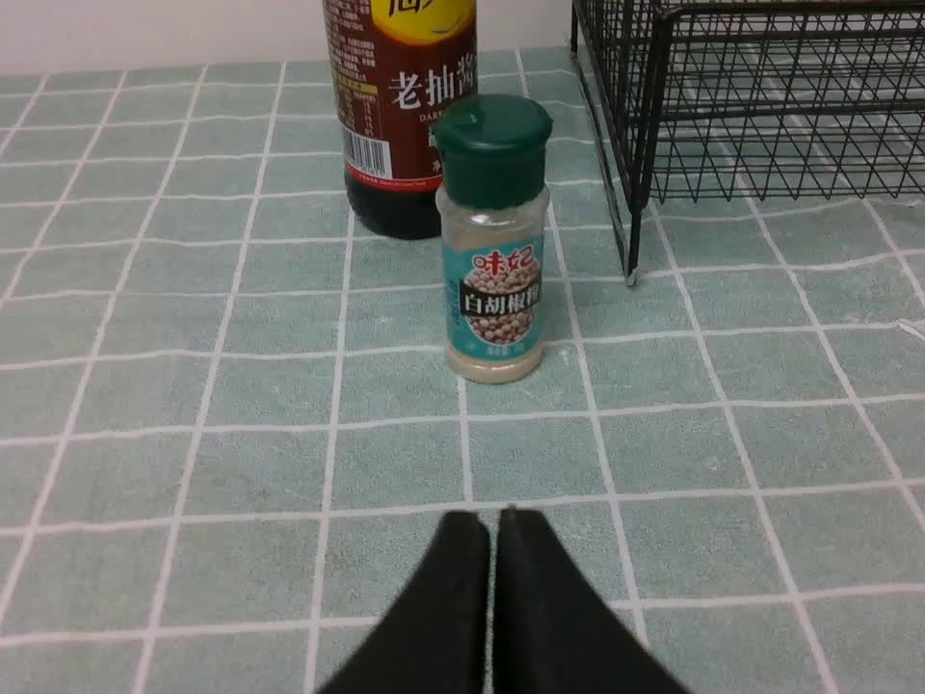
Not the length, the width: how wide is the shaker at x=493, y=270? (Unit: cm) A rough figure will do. 3
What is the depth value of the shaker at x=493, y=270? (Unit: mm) 291
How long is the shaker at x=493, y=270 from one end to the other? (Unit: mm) 103
